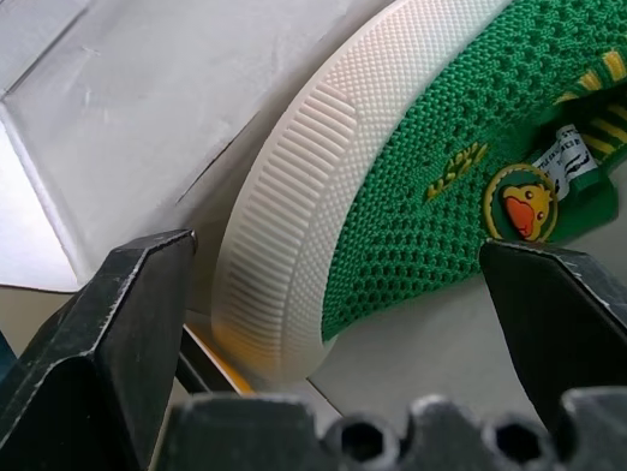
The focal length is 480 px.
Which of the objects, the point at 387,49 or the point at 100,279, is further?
the point at 387,49

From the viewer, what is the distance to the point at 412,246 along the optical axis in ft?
0.399

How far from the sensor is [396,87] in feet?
0.322

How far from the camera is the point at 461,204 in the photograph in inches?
4.97

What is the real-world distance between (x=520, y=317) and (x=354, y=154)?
4.4 cm

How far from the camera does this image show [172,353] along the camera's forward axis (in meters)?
0.085

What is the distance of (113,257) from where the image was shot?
0.248 feet

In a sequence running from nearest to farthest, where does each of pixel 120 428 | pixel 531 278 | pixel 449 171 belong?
1. pixel 120 428
2. pixel 531 278
3. pixel 449 171

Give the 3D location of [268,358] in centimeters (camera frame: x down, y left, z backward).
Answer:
(2.8, 1.0, -10.7)

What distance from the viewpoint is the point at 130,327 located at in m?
0.065

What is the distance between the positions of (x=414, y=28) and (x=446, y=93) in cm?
1.5

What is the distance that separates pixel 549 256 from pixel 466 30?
0.170ft

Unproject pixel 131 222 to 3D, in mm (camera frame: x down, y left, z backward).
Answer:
(-3, 41, -106)

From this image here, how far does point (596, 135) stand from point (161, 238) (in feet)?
0.394

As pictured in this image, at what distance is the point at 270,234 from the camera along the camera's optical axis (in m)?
0.101

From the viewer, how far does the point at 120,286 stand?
0.067m

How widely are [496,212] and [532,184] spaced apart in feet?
0.042

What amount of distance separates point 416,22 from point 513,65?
2.4 centimetres

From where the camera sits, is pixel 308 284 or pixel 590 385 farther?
pixel 308 284

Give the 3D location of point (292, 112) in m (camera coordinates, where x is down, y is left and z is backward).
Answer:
(-0.025, 0.004, -0.094)

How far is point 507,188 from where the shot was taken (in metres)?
0.130

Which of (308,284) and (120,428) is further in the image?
(308,284)

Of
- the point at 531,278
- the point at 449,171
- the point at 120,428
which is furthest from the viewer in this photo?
the point at 449,171
